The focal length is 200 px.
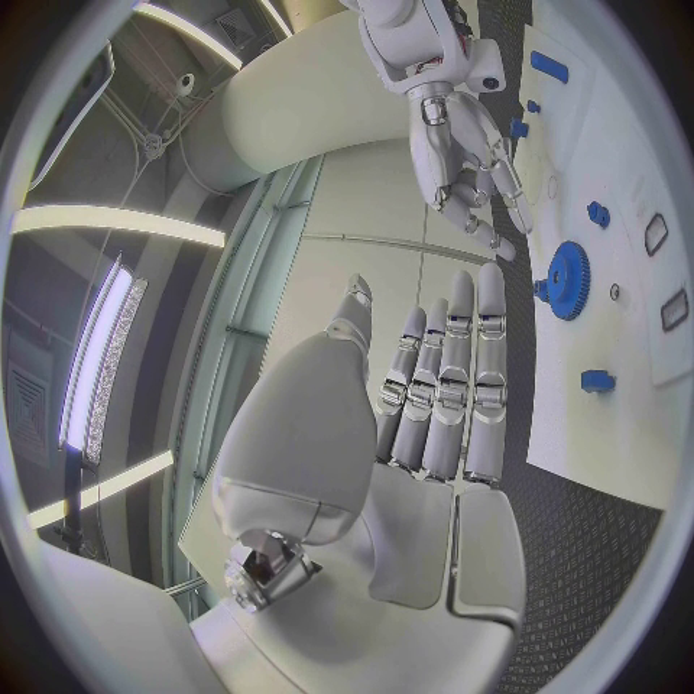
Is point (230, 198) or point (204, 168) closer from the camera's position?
point (204, 168)

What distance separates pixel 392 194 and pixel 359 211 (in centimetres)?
26.8

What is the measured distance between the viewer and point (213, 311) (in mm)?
1895

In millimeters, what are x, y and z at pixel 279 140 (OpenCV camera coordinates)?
(-569, -1375, 1196)

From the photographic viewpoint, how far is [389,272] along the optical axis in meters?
1.14

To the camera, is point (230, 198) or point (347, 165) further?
point (230, 198)

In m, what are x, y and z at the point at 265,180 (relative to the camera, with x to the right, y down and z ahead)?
(-1.035, -1.683, 1.938)

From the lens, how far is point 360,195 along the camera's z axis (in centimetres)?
129.5

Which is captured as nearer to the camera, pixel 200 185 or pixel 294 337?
pixel 294 337

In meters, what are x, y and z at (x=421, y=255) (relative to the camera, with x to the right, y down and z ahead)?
(0.445, -0.473, 1.110)

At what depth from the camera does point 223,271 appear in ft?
6.21

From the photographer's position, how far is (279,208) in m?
2.14

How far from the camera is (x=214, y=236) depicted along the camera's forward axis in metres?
1.36

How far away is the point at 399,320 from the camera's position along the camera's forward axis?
105.7cm

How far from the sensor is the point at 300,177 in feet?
7.01

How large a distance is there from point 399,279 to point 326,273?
48.2 centimetres

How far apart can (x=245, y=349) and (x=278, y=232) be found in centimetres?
119.1

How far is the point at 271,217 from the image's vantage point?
217.6 cm

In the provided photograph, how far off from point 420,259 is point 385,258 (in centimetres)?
21.7

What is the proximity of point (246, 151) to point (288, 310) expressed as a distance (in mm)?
1278

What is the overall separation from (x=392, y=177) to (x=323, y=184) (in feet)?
1.88
